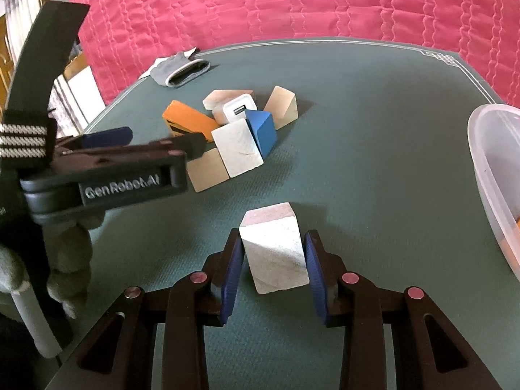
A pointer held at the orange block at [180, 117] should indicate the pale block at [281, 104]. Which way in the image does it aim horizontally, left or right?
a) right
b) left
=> a)
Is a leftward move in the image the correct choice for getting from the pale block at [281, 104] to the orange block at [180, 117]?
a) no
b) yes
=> b)
